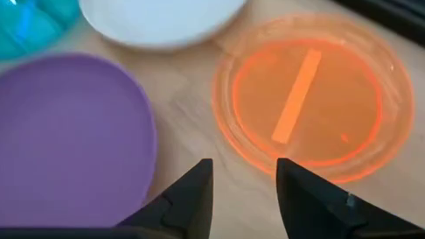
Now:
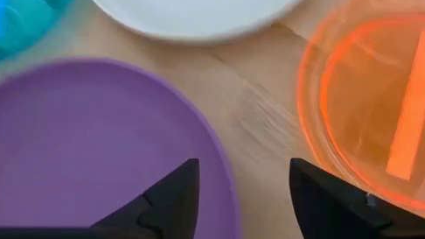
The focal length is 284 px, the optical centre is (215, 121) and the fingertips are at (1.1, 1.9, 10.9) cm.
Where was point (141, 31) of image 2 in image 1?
[116, 41]
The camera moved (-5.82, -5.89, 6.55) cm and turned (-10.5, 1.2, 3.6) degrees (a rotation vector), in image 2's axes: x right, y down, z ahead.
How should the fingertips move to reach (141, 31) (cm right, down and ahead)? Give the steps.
In image 1: (116, 41)
Lens distortion: small
With the camera's turn undone = (116, 41) rotated by (10.5, -1.2, -3.6) degrees = (95, -13)
Parallax in x = 95 - 141 = -46 px
Pixels from centre = 95 - 215 = -120 px
Depth = (focal length · move right - pixels from centre · move ahead) / parallax = (284 · (-5.82) - (-120) · 6.55) / (-46) = (-1652.88 - (-786)) / (-46) = -866.88 / (-46) = 18.8 cm
Right of the camera = (x - centre x) · depth / focal length = (141 - 215) · 18.8 / 284 = -4.9 cm
Down from the camera = (y - centre y) · depth / focal length = (31 - 121) · 18.8 / 284 = -6.0 cm
From the fingertips = (right, down, depth) - fingertips = (-4.9, -6.0, 18.8) - (1.1, 1.9, 10.9) = (-6.0, -7.9, 7.9) cm
Between the fingers? no
